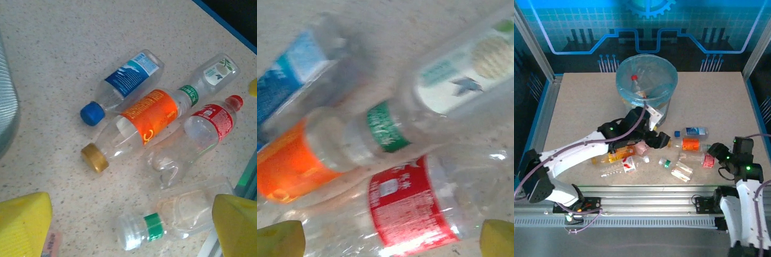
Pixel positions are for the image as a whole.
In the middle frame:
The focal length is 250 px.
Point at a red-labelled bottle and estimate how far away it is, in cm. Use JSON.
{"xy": [406, 207], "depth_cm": 15.0}
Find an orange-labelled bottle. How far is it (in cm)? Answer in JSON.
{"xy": [286, 166], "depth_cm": 19.5}
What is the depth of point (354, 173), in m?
0.237
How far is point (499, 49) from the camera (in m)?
0.129
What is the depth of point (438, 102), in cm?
14.5
